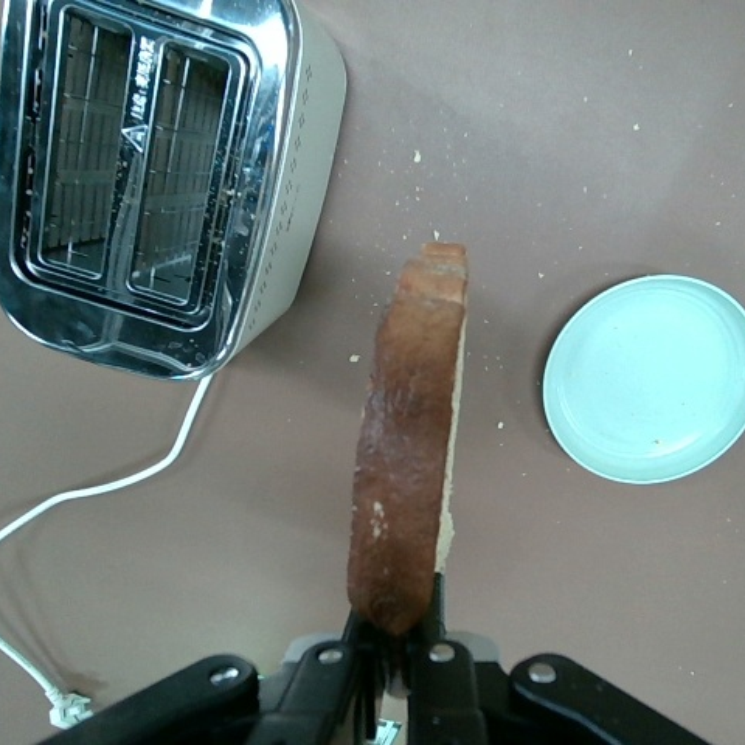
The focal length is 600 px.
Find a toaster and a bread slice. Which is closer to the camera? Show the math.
Toaster: at (165, 128), depth ≈ 33.6 cm
Bread slice: at (399, 526), depth ≈ 12.2 cm
Comparison: 12.2 < 33.6
Answer: bread slice
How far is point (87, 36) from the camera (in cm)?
32.7
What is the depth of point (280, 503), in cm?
60.4
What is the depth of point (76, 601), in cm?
64.5
